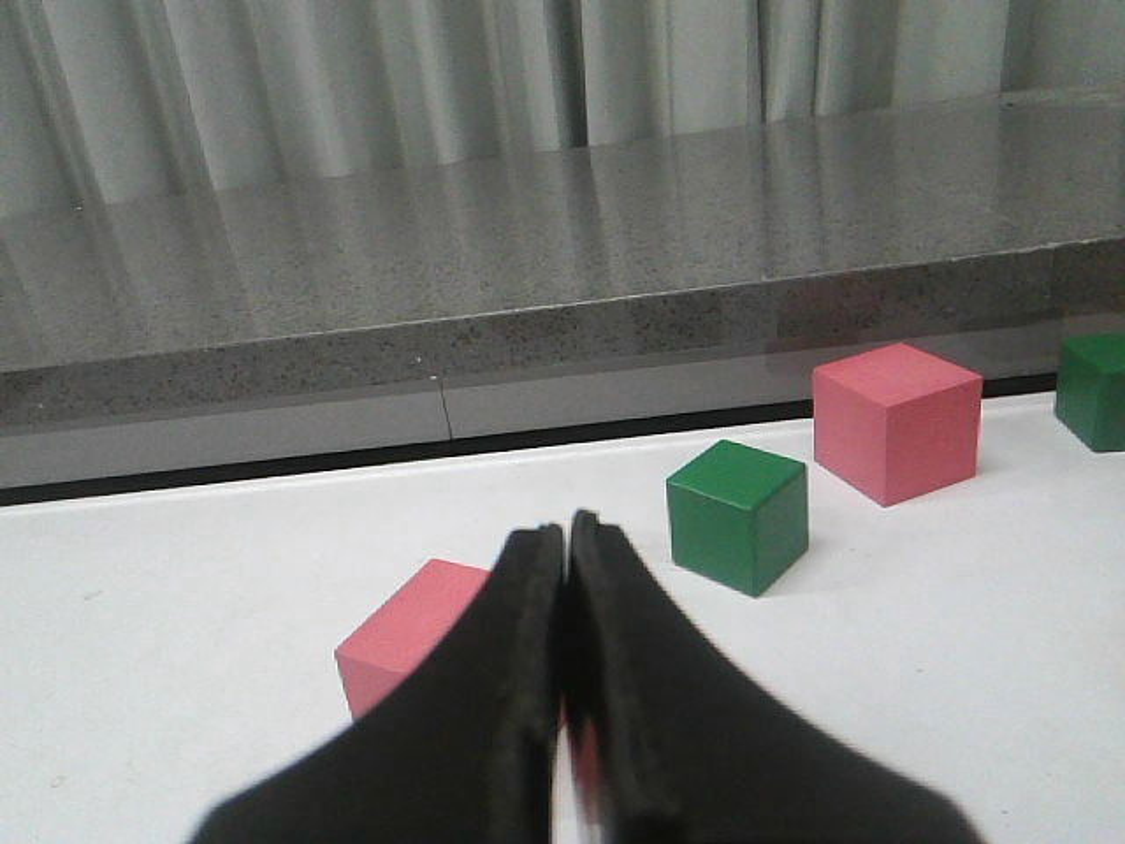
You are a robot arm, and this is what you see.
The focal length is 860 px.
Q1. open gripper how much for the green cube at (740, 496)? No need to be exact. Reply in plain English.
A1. 7 cm wide.

